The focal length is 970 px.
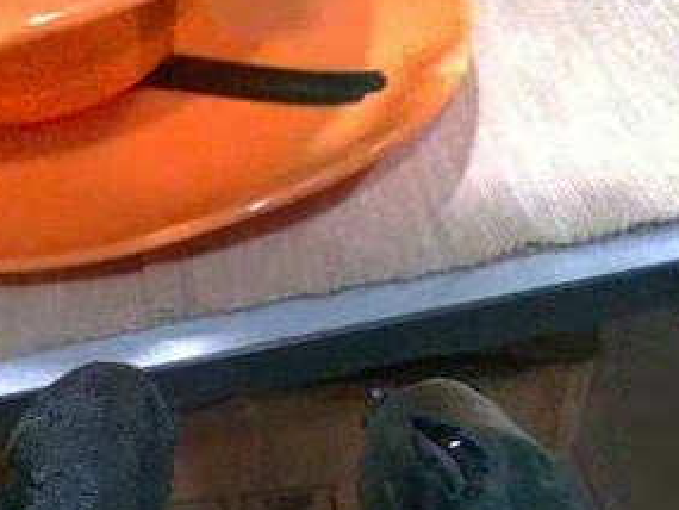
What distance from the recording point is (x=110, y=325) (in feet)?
0.721

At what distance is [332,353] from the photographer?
0.216 metres

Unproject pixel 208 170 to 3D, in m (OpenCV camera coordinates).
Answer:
(-0.033, -0.021, 0.245)

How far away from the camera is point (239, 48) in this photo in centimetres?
27.9

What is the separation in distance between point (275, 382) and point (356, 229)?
0.042 metres

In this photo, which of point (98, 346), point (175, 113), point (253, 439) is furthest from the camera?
point (253, 439)

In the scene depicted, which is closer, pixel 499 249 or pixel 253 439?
pixel 499 249

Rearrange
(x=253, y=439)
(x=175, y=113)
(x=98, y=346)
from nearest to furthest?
1. (x=98, y=346)
2. (x=175, y=113)
3. (x=253, y=439)

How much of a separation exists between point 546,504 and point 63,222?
0.184m

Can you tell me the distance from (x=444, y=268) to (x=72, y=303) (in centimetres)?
8.7

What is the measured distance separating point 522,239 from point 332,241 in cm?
4.3

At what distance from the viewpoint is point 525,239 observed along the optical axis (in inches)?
9.01

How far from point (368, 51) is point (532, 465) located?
204mm

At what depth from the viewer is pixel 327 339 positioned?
214 mm

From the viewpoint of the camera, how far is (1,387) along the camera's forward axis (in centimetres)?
21.2

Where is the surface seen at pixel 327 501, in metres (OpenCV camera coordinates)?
(-0.007, 0.128, 0.499)

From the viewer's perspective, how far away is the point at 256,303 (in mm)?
221

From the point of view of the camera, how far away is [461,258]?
0.226 metres

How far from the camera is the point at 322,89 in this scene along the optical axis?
260mm

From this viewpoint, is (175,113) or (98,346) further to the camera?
(175,113)

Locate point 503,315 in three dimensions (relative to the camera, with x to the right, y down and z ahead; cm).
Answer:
(3.5, 1.4, 22.1)

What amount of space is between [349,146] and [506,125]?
46 mm

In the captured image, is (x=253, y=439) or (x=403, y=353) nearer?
(x=403, y=353)
